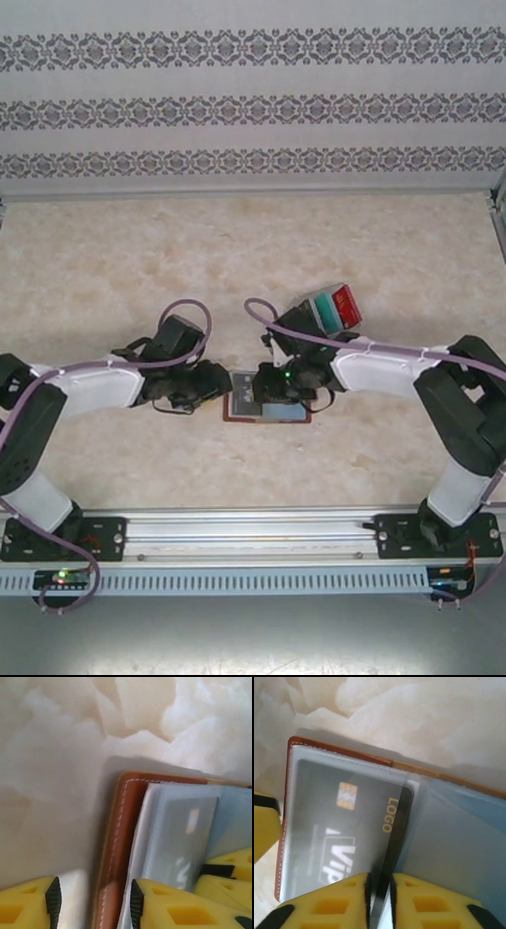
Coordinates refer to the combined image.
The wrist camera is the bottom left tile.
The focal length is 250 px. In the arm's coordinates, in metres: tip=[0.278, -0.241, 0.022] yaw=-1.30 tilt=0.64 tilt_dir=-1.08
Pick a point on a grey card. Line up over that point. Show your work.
Grey card: pixel (177, 834)
Where the gripper would land: (82, 878)
Offset right in the picture ≈ 0.042 m
Offset up in the picture ≈ 0.013 m
Picture right, in the arm's axes = (cos(yaw), sin(yaw)) = (cos(-1.30), sin(-1.30)) = (0.267, -0.964)
Picture up, in the arm's axes = (-sin(yaw), cos(yaw)) = (0.964, 0.267)
Move = offset right · picture right + offset up · picture up = 0.042 · (0.267, -0.964) + 0.013 · (0.964, 0.267) = (0.024, -0.037) m
New position = tip + move = (0.278, -0.241) + (0.024, -0.037) = (0.302, -0.278) m
Distance to move = √(0.024² + (-0.037)²) = 0.044 m
Lined up before moving (within 0.02 m)? 0.044 ≥ 0.02, so no
